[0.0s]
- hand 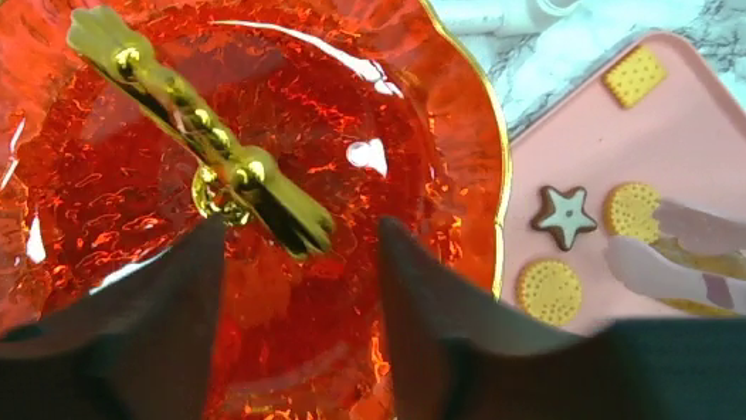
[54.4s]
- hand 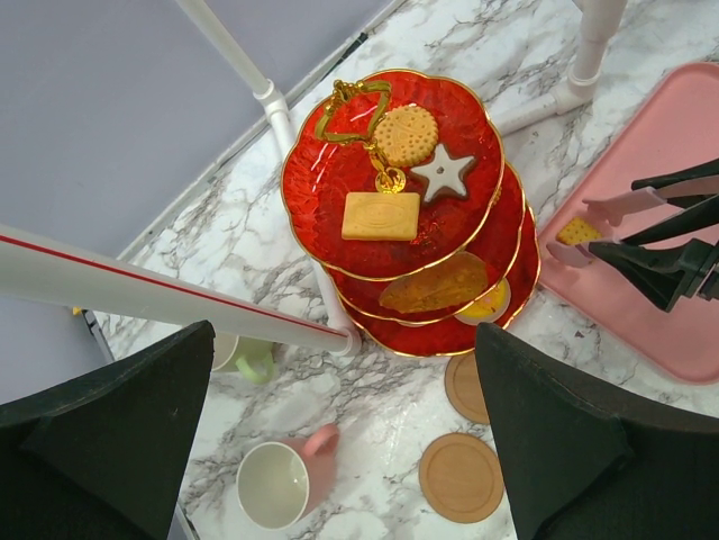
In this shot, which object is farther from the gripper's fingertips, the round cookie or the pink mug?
The pink mug.
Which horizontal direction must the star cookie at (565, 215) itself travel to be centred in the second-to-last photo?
Left.
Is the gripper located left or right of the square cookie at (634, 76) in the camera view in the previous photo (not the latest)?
Left.
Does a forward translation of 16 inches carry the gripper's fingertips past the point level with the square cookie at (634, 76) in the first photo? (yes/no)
Yes.
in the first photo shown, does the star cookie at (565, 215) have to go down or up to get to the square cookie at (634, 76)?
Up.
